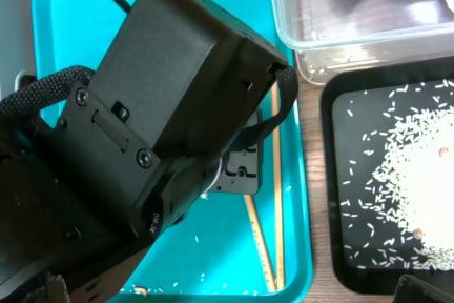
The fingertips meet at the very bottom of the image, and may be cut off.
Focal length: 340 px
> How far left/right must the TCP travel to sit in line with the teal tray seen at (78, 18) in cm?
left by 18.2
> Would the gripper still be short of the teal tray after advancing 20 cm in the direction it points? (yes/no)
Yes.
